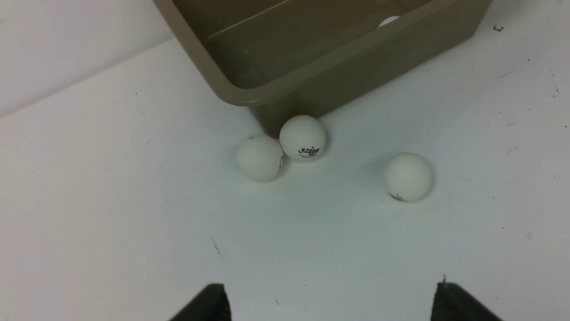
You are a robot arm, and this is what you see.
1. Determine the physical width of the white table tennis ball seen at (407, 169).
About 1.5 in across.
